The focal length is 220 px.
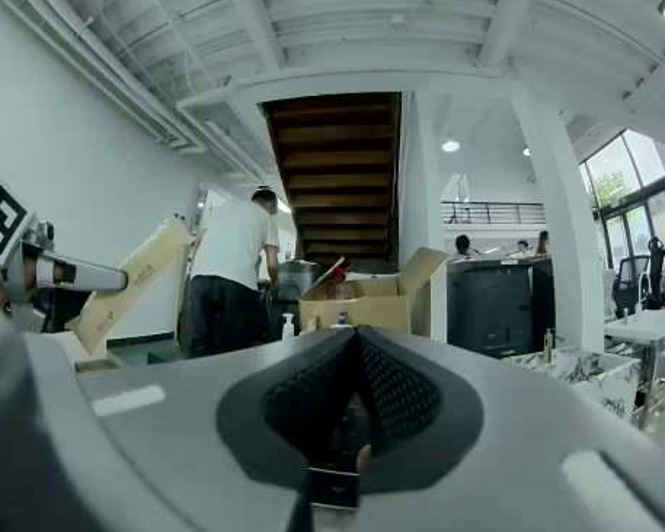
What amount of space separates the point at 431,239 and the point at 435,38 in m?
1.487

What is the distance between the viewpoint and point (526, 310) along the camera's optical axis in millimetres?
1110

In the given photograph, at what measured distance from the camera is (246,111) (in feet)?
5.446

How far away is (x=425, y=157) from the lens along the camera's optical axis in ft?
4.032

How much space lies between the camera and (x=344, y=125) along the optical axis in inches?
71.58

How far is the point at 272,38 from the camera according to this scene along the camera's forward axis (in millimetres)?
1048

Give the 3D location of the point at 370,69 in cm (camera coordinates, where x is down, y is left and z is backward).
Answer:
(-135.8, -23.0, -113.4)

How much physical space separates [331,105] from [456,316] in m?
1.976

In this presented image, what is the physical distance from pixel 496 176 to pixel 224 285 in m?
7.003

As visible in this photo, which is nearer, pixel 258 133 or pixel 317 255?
pixel 258 133

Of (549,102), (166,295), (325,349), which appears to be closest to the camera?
(325,349)

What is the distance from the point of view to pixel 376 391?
0.097m

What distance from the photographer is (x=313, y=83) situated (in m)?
1.315

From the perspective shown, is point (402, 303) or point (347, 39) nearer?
point (402, 303)

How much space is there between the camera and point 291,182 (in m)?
2.363

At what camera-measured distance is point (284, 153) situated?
2134 millimetres

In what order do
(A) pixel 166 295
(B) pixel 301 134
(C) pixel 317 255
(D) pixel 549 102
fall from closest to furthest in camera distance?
(D) pixel 549 102 → (B) pixel 301 134 → (A) pixel 166 295 → (C) pixel 317 255

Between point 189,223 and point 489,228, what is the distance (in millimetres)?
6492

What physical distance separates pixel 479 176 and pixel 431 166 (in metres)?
5.534

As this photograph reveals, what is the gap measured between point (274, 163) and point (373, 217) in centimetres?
151.8

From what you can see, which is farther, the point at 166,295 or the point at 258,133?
the point at 166,295

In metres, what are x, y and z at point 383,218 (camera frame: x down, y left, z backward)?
(-0.571, -0.619, -2.583)

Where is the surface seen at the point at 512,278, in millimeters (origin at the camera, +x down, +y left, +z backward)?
(124, -1136, -1144)
